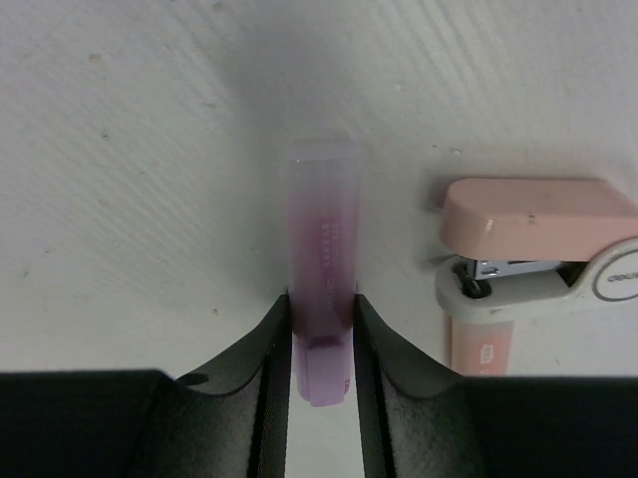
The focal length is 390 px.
> Compared to 1.9 inches, is the purple marker wider?
[1] No
[2] Yes
1
